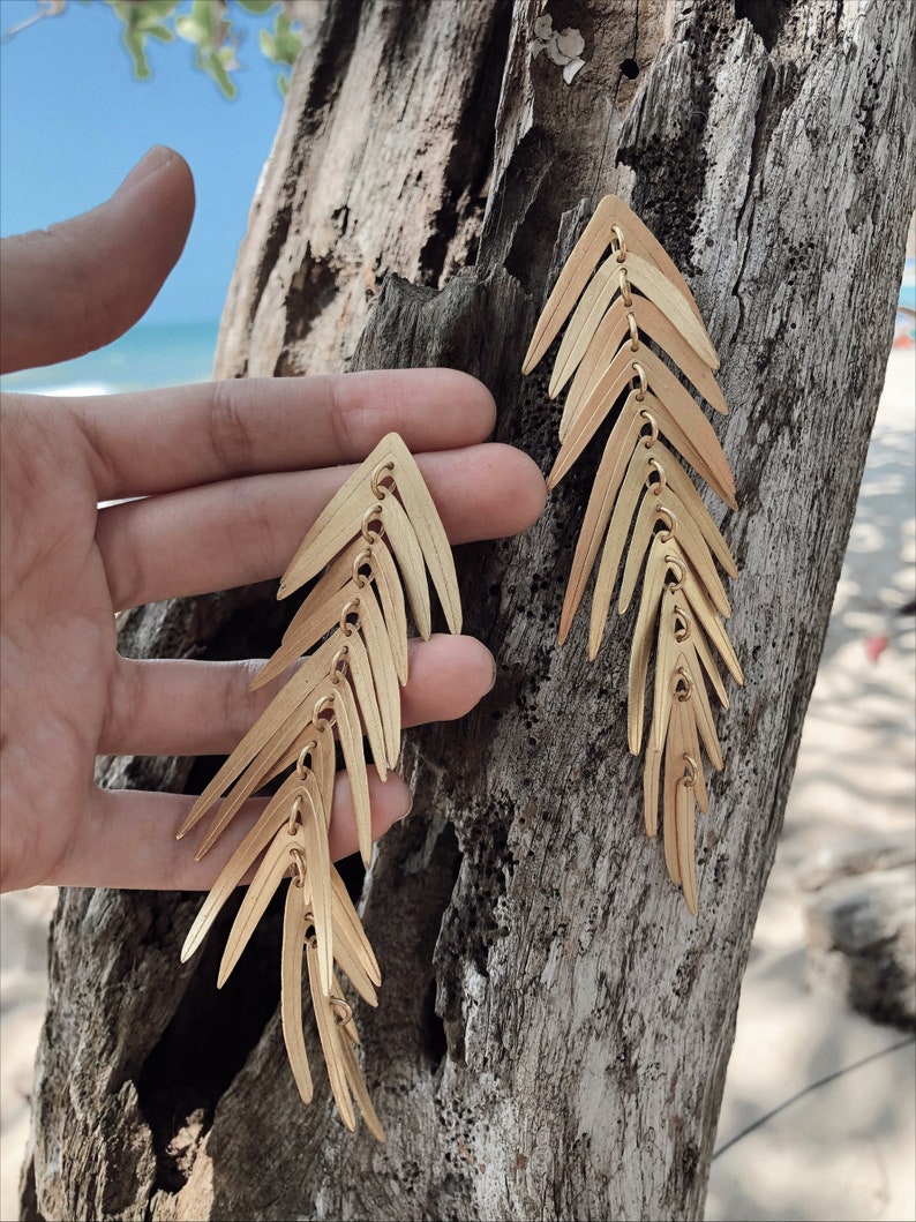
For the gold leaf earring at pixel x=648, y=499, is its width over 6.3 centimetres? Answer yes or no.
no
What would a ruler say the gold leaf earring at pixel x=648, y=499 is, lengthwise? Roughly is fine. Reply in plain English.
I make the gold leaf earring at pixel x=648, y=499 about 12 centimetres.
